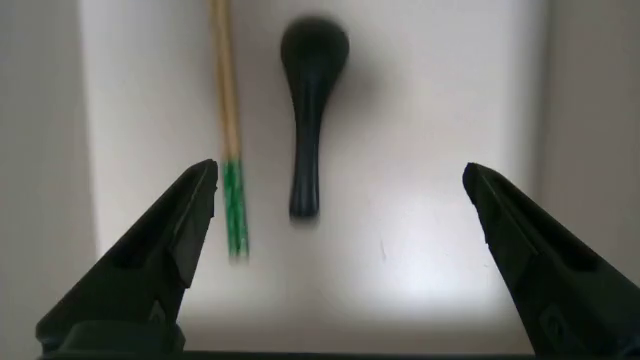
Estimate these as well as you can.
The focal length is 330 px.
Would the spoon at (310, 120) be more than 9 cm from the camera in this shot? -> Yep.
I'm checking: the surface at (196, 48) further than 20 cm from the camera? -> Yep.
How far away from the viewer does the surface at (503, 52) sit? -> 24.3 cm.
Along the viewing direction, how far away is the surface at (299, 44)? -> 21.9 cm.
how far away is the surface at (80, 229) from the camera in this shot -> 22.3 cm.
